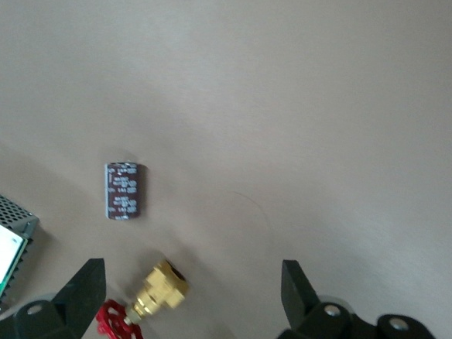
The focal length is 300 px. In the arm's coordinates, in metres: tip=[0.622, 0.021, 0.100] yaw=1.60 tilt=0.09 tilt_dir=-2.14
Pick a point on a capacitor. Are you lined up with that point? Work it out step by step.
Capacitor: pixel (123, 191)
Spot straight below the gripper: (209, 227)
Offset right in the picture ≈ -0.069 m
Offset up in the picture ≈ 0.037 m
Picture right, in the arm's axes = (cos(yaw), sin(yaw)) = (cos(1.60), sin(1.60)) = (-0.029, 1.000)
Picture up, in the arm's axes = (-sin(yaw), cos(yaw)) = (-1.000, -0.029)
Move = offset right * picture right + offset up * picture up = -0.069 * (-0.029, 1.000) + 0.037 * (-1.000, -0.029) = (-0.035, -0.070) m
Target = tip + move = (0.622, 0.021) + (-0.035, -0.070) = (0.587, -0.049) m
Distance to move = sqrt((-0.035)^2 + (-0.070)^2) = 0.078 m
Lined up (within 0.02 m)? 0.078 >= 0.02, so no
